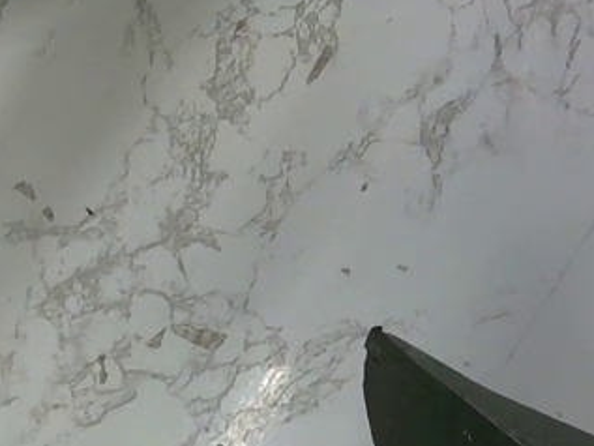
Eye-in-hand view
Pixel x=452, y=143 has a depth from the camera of 322 mm.
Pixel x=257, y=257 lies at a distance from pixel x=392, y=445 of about 200 mm.
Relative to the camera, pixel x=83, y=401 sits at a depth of 329 mm.
